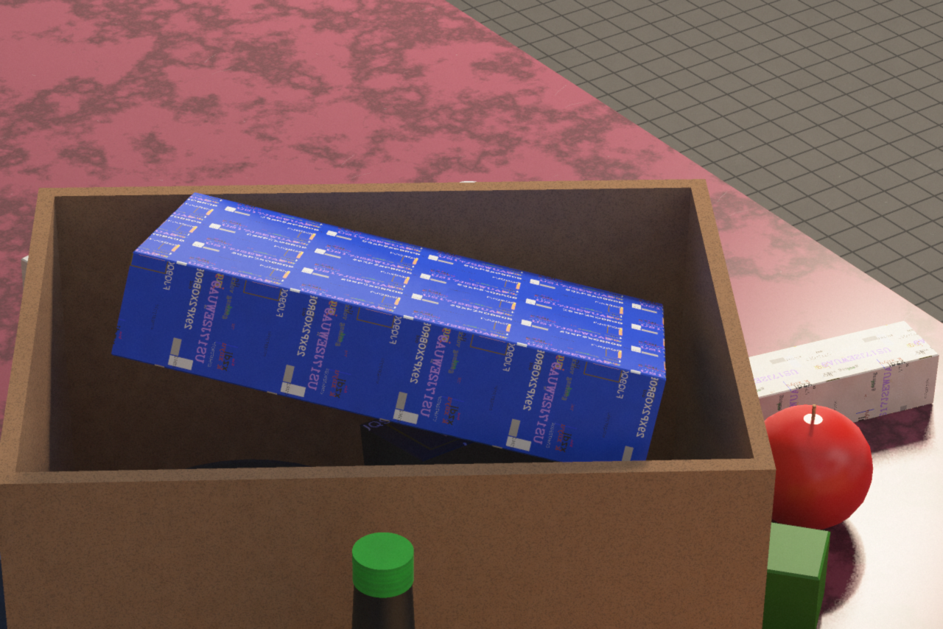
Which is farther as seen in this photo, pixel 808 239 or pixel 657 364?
pixel 808 239

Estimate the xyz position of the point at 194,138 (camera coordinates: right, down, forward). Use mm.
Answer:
(-215, -136, 2199)

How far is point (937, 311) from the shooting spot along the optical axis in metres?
3.157

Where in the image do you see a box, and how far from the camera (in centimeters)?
(395, 332), 149.0 centimeters

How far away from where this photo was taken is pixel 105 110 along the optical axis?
2.235 m

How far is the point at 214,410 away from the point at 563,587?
1.175ft

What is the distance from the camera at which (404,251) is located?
166.2 centimetres

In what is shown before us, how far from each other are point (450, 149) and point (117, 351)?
2.382 feet

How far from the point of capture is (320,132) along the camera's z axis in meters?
2.210

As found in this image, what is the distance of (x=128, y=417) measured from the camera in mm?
1776

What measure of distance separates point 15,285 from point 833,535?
0.619 m

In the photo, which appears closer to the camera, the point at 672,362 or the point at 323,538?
the point at 323,538

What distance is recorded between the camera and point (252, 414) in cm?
177.9

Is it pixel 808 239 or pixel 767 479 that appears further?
pixel 808 239

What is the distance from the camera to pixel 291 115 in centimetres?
223.3

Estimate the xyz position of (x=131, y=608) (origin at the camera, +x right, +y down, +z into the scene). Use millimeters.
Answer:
(-178, 154, 1491)

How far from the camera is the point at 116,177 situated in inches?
84.54

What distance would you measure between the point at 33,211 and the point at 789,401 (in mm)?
603
